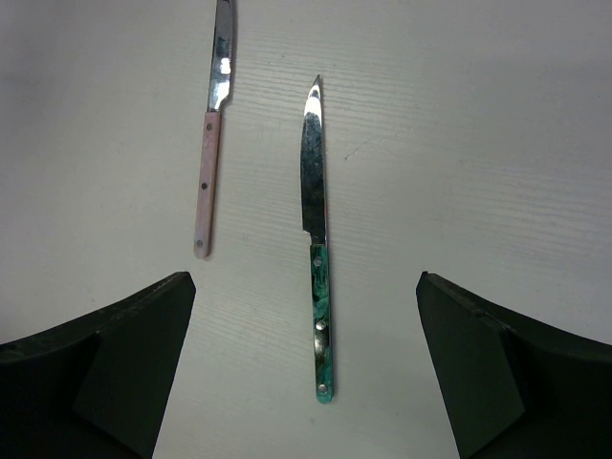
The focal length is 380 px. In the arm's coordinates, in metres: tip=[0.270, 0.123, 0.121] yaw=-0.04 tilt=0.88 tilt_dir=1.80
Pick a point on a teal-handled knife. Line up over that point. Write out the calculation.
Teal-handled knife: at (311, 153)
Spot straight below the gripper: (360, 254)
Gap right in the image ≈ -0.033 m
Gap up in the image ≈ 0.072 m
Image right, in the arm's axes = (cos(yaw), sin(yaw)) = (cos(-0.04), sin(-0.04)) = (0.999, -0.040)
Image up, in the arm's axes = (-sin(yaw), cos(yaw)) = (0.040, 0.999)
Move = gap right * image right + gap up * image up = -0.033 * (0.999, -0.040) + 0.072 * (0.040, 0.999) = (-0.030, 0.073) m
New position = tip + move = (0.270, 0.123) + (-0.030, 0.073) = (0.240, 0.196) m
Distance to move = sqrt((-0.030)^2 + 0.073^2) = 0.079 m
Lined up before the move (within 0.02 m)? 0.079 >= 0.02, so no
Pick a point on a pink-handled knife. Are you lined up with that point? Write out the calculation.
Pink-handled knife: at (220, 86)
Spot straight below the gripper: (360, 254)
Gap right in the image ≈ -0.106 m
Gap up in the image ≈ 0.130 m
Image right, in the arm's axes = (cos(yaw), sin(yaw)) = (cos(-0.04), sin(-0.04)) = (0.999, -0.040)
Image up, in the arm's axes = (-sin(yaw), cos(yaw)) = (0.040, 0.999)
Move = gap right * image right + gap up * image up = -0.106 * (0.999, -0.040) + 0.130 * (0.040, 0.999) = (-0.101, 0.134) m
New position = tip + move = (0.270, 0.123) + (-0.101, 0.134) = (0.169, 0.257) m
Distance to move = sqrt((-0.101)^2 + 0.134^2) = 0.168 m
Lined up (within 0.02 m)? 0.168 >= 0.02, so no
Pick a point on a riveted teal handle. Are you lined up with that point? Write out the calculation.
Riveted teal handle: at (319, 265)
Spot straight below the gripper: (360, 254)
Gap right in the image ≈ -0.027 m
Gap up in the image ≈ -0.007 m
Image right, in the arm's axes = (cos(yaw), sin(yaw)) = (cos(-0.04), sin(-0.04)) = (0.999, -0.040)
Image up, in the arm's axes = (-sin(yaw), cos(yaw)) = (0.040, 0.999)
Move = gap right * image right + gap up * image up = -0.027 * (0.999, -0.040) + (-0.007) * (0.040, 0.999) = (-0.027, -0.006) m
New position = tip + move = (0.270, 0.123) + (-0.027, -0.006) = (0.243, 0.117) m
Distance to move = sqrt((-0.027)^2 + (-0.006)^2) = 0.028 m
Lined up (within 0.02 m)? 0.028 >= 0.02, so no
